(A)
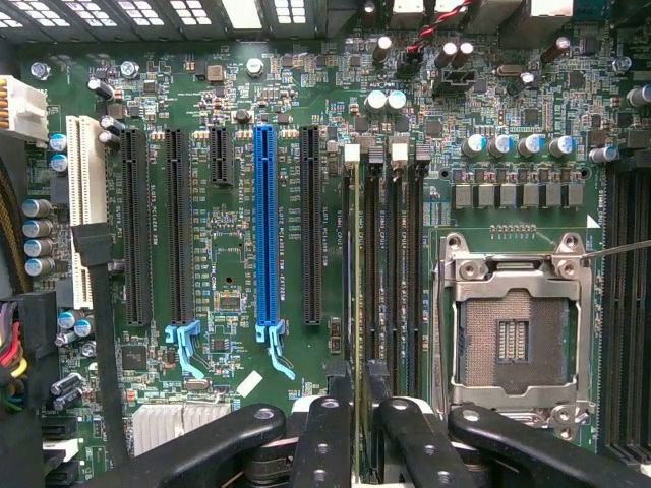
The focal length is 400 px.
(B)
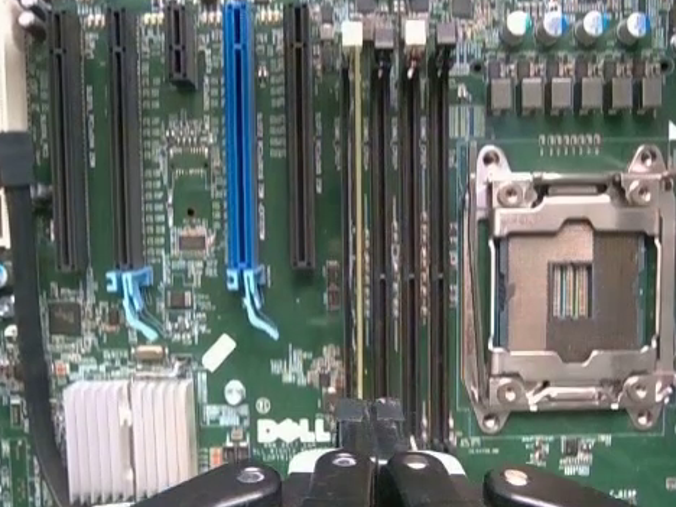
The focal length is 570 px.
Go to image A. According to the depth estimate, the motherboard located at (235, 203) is 19.0 centimeters from the camera.
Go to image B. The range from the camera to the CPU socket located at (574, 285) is 20.4 centimeters.
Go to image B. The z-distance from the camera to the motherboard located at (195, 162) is 20.1 centimeters.
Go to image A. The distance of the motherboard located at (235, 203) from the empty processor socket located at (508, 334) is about 14.4 centimeters.
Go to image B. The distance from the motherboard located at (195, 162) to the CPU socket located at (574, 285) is 14.2 centimeters.
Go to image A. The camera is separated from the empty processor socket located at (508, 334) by 19.1 centimeters.
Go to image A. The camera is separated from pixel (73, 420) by 19.4 centimeters.
